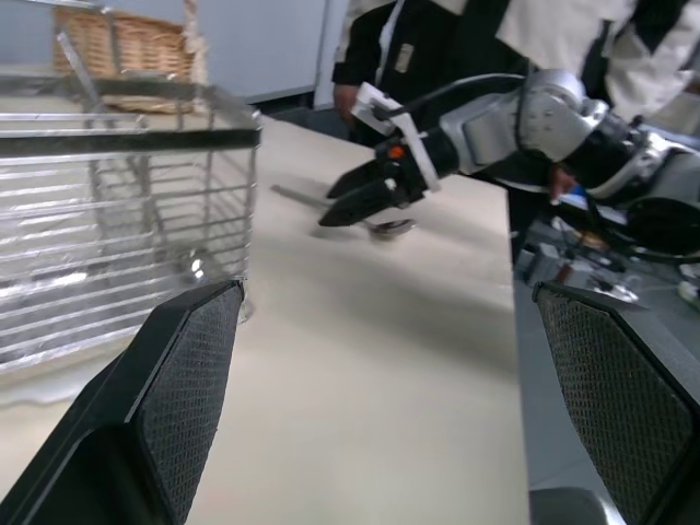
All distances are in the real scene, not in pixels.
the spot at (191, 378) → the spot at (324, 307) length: 26.3 centimetres
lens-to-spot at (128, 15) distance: 68.0 centimetres
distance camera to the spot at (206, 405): 7.8 centimetres
